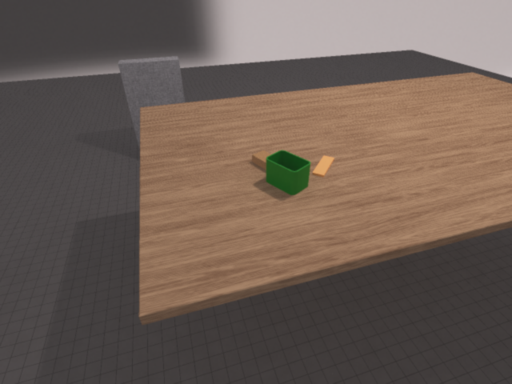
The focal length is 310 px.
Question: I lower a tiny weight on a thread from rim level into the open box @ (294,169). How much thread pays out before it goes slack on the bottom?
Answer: 7.2cm

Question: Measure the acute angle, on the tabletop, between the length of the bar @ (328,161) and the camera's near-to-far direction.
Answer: 27°

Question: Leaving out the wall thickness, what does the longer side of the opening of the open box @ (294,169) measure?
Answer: 10.3cm

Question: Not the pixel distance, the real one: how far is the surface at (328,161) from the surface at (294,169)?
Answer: 14.9cm

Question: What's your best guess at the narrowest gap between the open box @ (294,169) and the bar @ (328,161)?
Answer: 5.1cm

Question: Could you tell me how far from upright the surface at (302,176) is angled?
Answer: 0°

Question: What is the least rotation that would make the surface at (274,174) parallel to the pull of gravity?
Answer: 0°

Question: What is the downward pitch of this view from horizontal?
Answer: 35°

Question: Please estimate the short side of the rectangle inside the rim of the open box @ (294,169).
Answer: 6.8cm

